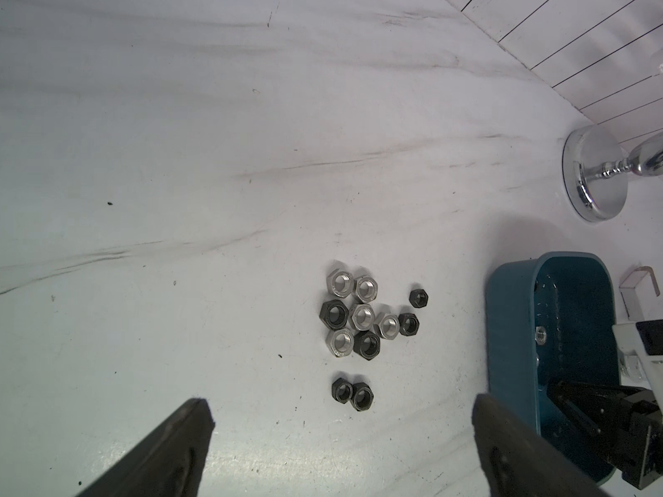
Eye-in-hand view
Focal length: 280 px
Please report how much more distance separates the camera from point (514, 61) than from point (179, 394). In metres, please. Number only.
0.202

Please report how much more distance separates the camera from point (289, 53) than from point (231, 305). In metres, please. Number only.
0.038

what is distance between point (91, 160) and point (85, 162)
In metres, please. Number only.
0.003

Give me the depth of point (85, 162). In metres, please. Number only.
0.198

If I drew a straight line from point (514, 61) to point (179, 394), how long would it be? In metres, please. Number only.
0.566

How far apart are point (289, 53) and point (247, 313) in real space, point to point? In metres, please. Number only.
0.231

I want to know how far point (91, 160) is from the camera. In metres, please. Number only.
0.199

